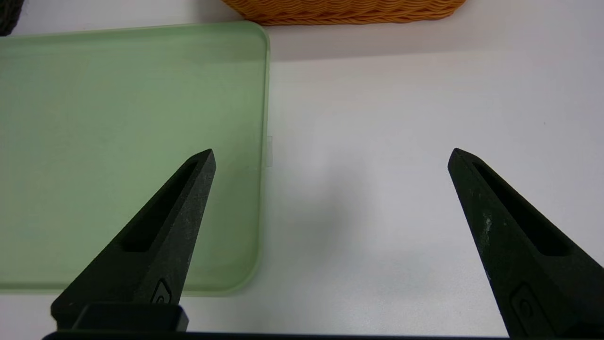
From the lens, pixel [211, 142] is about 293 mm away.
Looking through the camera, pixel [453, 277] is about 239 mm away.
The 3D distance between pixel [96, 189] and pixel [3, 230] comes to 93 mm.
